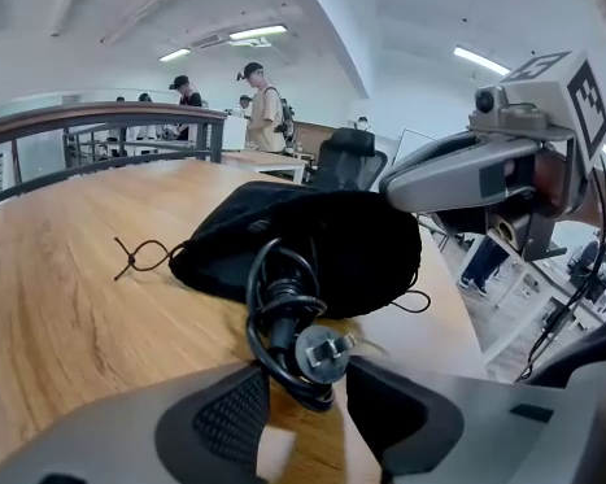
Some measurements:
farther from viewpoint the surface at (x=264, y=130) vs the surface at (x=419, y=306) = the surface at (x=264, y=130)
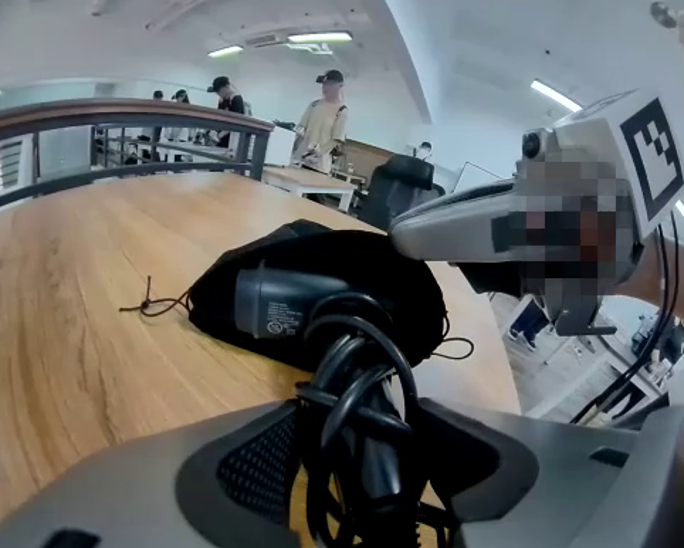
farther from viewpoint the surface at (x=500, y=237) vs the hair dryer at (x=270, y=311) = the hair dryer at (x=270, y=311)
